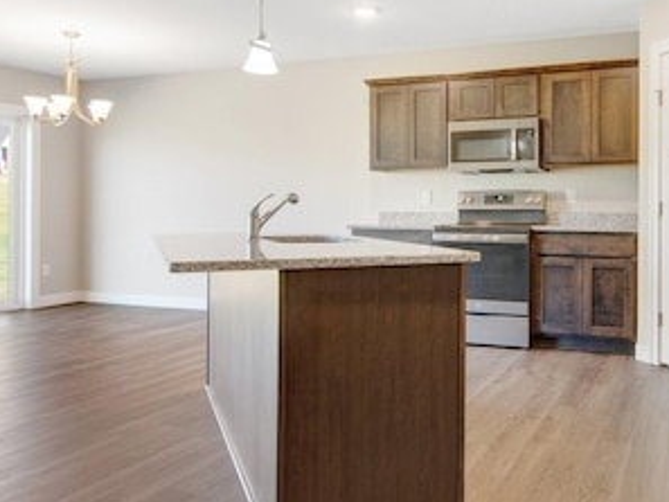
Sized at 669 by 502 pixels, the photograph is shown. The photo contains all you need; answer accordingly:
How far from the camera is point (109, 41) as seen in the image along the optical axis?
5.37m

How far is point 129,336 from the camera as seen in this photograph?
5.36 m

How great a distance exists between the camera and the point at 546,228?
4.35 metres

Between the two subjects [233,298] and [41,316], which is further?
[41,316]

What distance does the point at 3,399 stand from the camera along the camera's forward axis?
3745 mm

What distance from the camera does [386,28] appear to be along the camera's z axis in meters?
4.66

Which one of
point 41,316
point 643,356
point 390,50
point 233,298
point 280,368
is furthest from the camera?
point 41,316

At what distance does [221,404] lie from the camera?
3.18 meters

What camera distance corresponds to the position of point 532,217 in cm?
477

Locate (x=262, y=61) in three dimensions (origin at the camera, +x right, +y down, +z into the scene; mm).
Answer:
(-305, -872, 2880)

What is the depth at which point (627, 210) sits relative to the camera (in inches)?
173

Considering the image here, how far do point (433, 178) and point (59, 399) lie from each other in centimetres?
312

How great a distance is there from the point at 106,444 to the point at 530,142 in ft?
10.8

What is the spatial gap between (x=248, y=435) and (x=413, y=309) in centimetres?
82

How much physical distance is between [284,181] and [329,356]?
172 inches

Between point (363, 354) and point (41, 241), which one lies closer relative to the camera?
point (363, 354)

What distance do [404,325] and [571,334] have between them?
277cm

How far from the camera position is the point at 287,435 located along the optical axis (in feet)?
6.18

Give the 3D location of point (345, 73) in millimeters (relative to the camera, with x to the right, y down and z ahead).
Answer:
(140, -1658, 5705)

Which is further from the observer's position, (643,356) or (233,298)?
(643,356)

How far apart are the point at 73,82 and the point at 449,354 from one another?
3.66 meters

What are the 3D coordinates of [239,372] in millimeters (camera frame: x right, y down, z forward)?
(-331, 455, 2560)

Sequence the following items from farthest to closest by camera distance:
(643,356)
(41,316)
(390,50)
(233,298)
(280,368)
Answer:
(41,316)
(390,50)
(643,356)
(233,298)
(280,368)
